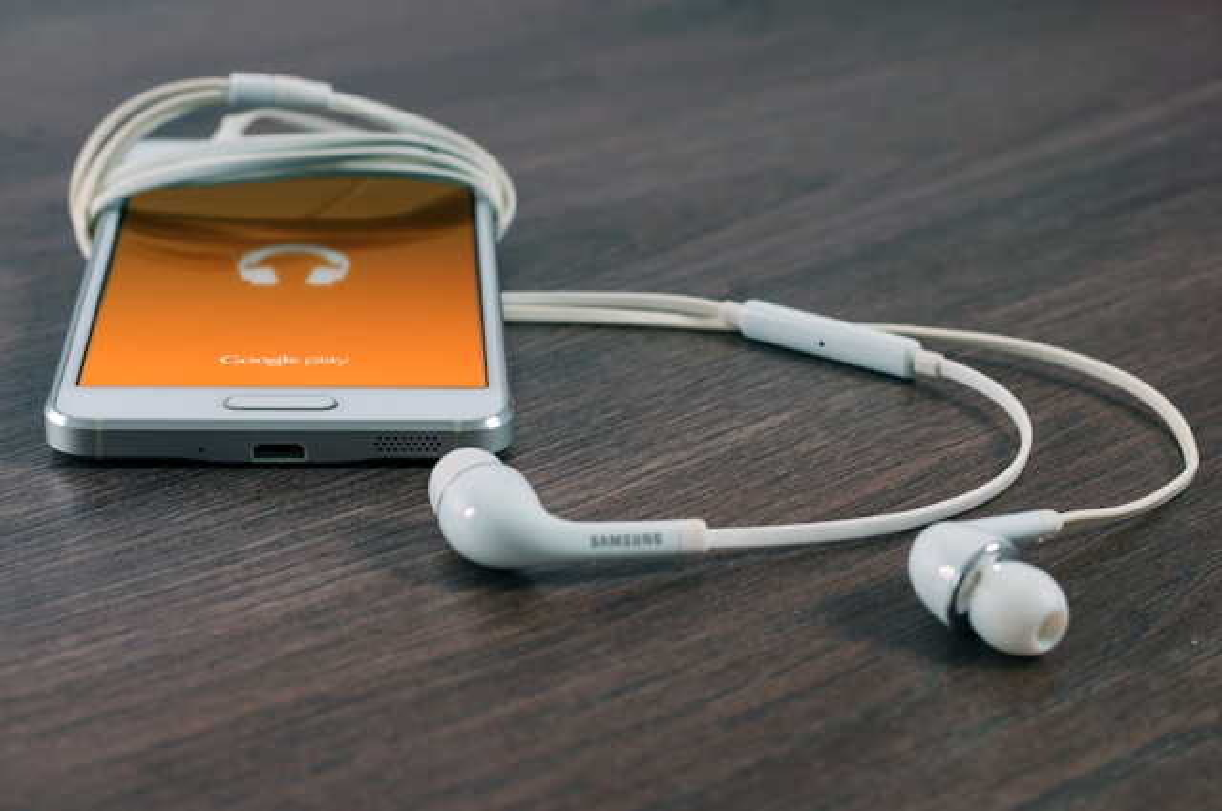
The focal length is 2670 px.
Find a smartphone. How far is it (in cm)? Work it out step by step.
Position in the image: (289, 327)
Opposite edges: (63, 350), (499, 308)
Size in pixels = sqrt((499 - 63)^2 + (350 - 308)^2) = 438 px
Actual size: about 6.4 cm
Depth = focal length * actual size / size in pixels = 2670 * 6.4 / 438 = 39.0 cm
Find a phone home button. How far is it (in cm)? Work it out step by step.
Position in the image: (279, 403)
Opposite edges: (226, 403), (338, 403)
Size in pixels = 338 - 226 = 112 px
Actual size: about 1.6 cm
Depth = focal length * actual size / size in pixels = 2670 * 1.6 / 112 = 38.1 cm
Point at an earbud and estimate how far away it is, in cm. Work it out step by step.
Position in the image: (526, 523)
Opposite edges: (428, 497), (705, 550)
Size in pixels = sqrt((705 - 428)^2 + (550 - 497)^2) = 282 px
Actual size: about 3.7 cm
Depth = focal length * actual size / size in pixels = 2670 * 3.7 / 282 = 35.0 cm
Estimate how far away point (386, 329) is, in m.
0.394
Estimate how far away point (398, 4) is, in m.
0.540
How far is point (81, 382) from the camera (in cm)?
37.5
